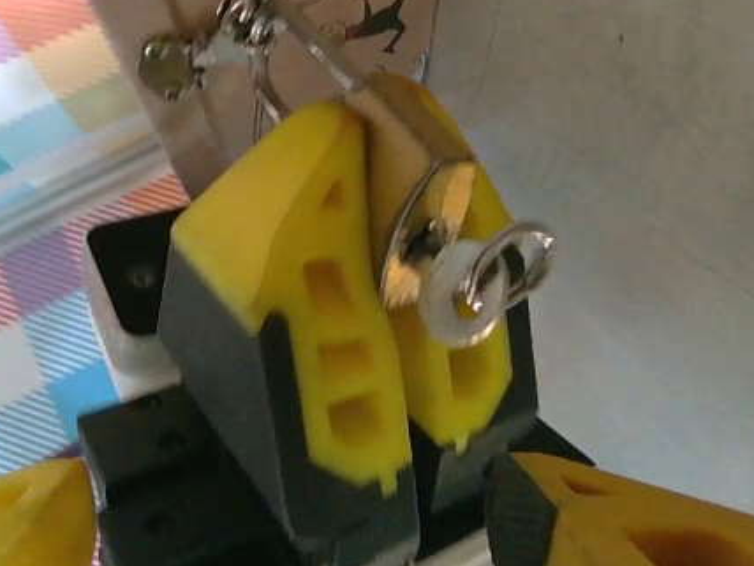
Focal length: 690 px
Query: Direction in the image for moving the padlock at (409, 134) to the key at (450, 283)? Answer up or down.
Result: Down
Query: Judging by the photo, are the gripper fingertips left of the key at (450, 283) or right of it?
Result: Left
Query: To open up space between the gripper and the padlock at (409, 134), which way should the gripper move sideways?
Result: Left
